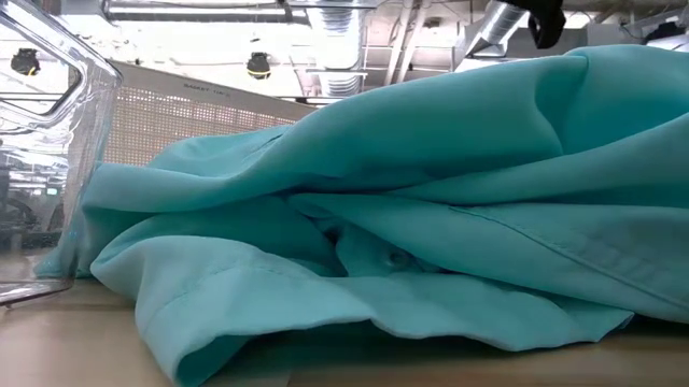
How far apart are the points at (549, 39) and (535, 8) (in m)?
0.05
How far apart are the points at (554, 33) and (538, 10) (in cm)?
4.4
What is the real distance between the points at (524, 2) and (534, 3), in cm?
1.1
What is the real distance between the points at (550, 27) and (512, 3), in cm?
5.8
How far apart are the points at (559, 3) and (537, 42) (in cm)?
4.8
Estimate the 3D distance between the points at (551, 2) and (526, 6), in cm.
3.6
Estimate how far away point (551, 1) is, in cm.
42.6
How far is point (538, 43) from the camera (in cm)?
46.3
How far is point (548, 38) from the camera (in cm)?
45.3
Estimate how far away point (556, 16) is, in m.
0.45
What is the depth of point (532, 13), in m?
0.43
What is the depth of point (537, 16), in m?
0.43
